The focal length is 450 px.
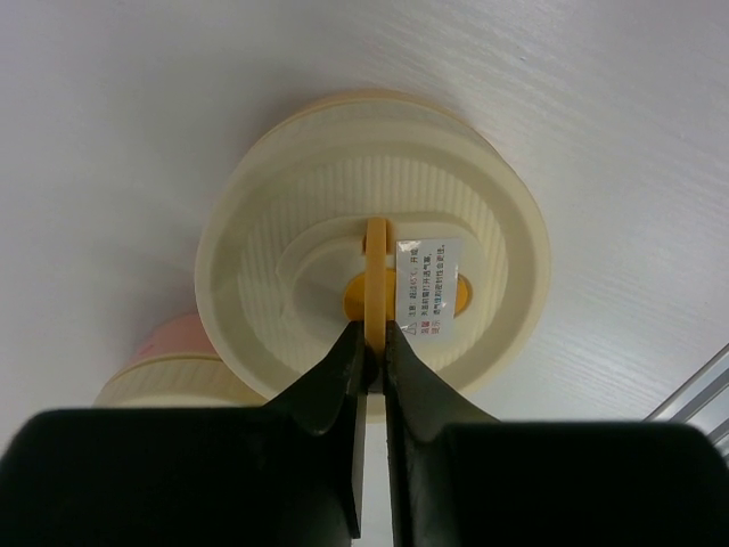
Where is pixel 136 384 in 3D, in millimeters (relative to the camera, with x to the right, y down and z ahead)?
(-90, 42, 170)

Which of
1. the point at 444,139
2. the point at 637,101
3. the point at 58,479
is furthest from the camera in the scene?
the point at 637,101

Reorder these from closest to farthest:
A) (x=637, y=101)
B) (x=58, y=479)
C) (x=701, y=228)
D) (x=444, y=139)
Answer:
1. (x=58, y=479)
2. (x=444, y=139)
3. (x=637, y=101)
4. (x=701, y=228)

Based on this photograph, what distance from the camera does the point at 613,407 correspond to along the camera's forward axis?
25.7 cm

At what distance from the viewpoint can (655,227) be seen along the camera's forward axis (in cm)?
20.1

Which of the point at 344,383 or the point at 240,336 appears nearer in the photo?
the point at 344,383

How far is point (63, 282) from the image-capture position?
217 mm

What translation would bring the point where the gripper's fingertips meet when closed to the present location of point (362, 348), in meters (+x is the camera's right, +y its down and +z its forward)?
(-0.003, 0.000, -0.032)

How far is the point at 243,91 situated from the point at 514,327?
0.443 ft

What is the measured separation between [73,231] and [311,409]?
0.607 ft

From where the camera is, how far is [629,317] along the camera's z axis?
0.225 meters

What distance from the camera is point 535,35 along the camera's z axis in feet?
0.535

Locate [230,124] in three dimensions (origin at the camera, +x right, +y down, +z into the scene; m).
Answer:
(-0.057, -0.061, 0.180)

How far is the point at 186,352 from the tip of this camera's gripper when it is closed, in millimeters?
86

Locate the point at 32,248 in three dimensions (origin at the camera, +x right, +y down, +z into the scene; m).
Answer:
(-0.160, -0.012, 0.208)

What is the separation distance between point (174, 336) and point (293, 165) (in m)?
0.116

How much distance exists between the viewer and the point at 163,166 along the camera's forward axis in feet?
0.618

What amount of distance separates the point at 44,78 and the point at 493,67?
0.570 feet

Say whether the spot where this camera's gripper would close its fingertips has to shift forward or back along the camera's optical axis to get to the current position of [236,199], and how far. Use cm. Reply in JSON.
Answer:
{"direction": "back", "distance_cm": 2.4}

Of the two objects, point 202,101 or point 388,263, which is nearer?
point 388,263

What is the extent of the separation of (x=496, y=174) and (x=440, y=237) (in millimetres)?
24

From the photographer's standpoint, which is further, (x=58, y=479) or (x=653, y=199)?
(x=653, y=199)

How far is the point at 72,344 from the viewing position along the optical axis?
0.237m

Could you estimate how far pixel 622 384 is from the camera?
248mm

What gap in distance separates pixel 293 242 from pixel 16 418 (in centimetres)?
25.1

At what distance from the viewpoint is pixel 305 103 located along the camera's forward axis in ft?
0.576

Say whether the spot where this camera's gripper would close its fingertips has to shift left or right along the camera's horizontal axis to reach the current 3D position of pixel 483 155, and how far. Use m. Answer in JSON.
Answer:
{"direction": "right", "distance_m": 0.030}
